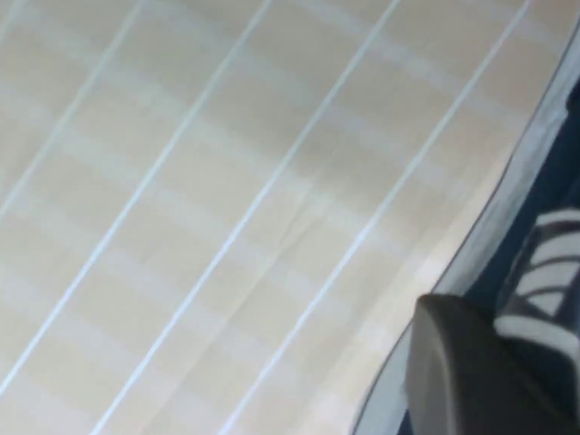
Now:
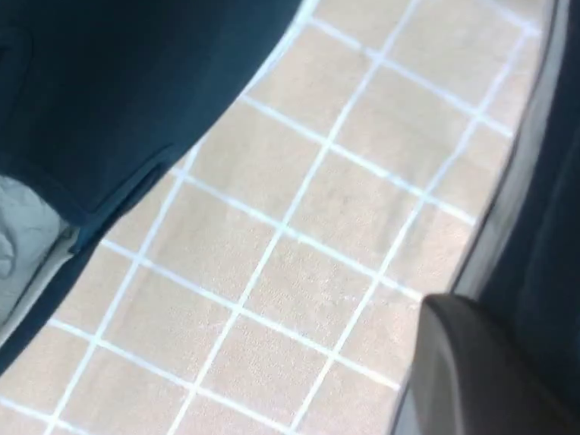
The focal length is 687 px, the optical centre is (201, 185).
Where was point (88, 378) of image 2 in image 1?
out of view
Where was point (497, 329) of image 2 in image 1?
on the gripper
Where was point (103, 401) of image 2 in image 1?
out of view
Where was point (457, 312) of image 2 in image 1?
on the gripper
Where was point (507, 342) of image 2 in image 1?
on the gripper
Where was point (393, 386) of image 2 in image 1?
out of view
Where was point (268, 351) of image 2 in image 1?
out of view
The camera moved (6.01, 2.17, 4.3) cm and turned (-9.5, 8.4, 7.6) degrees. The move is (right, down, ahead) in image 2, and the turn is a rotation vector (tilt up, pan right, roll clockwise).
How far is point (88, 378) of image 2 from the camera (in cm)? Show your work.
Same point in image 1: out of view, so can't triangulate
Depth by eye: about 29.5 cm
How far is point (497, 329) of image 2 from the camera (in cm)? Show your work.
Same point in image 1: it moves with the camera, so can't triangulate
Depth by eye: about 9.9 cm
